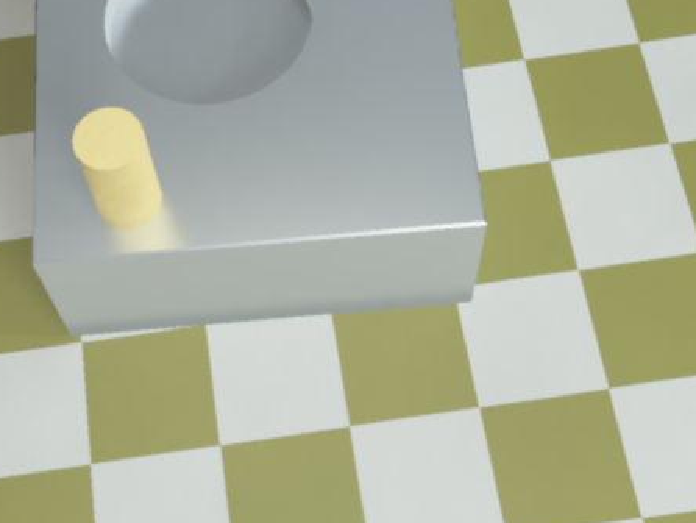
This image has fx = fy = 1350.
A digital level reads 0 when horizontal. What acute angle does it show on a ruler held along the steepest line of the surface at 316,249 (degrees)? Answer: About 90 deg
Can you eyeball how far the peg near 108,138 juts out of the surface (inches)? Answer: About 1.1 inches
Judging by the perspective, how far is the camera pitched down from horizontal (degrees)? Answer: About 66 deg
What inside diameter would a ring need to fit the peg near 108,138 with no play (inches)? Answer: About 0.5 inches
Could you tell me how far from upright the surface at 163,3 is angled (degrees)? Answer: About 90 deg
